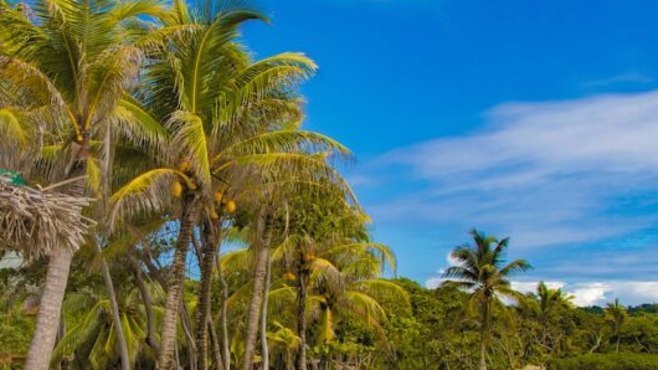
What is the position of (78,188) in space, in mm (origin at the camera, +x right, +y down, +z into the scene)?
(-3561, 37, 12410)

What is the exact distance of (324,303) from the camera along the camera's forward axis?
31670 millimetres

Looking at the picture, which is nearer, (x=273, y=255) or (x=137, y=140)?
(x=137, y=140)

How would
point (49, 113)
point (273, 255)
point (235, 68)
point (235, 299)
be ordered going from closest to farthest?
point (49, 113) → point (235, 68) → point (273, 255) → point (235, 299)

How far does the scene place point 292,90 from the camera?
18079 mm

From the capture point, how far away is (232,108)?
1615cm

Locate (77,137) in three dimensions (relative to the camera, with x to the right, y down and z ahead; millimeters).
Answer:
(-3754, -720, 13061)

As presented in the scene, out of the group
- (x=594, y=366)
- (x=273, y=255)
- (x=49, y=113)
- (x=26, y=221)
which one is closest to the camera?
(x=26, y=221)

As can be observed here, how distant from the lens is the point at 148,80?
16.6m

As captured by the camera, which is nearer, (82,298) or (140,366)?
(82,298)

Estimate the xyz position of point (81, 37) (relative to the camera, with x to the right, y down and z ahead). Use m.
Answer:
(-3.67, -2.18, 13.05)

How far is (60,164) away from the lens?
1442 cm

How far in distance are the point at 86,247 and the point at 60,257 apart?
624 cm

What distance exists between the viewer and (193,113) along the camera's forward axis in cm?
1544

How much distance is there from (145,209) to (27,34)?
4.80 m

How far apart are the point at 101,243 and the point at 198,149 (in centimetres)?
471

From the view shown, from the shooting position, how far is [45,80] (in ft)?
41.0

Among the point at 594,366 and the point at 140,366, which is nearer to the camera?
the point at 140,366

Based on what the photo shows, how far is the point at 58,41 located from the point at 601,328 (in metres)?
65.9

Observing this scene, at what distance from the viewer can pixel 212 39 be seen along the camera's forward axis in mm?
15562

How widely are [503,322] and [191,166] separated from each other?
3604 cm

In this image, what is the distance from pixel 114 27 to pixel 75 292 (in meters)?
15.3

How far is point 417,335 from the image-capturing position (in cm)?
4460
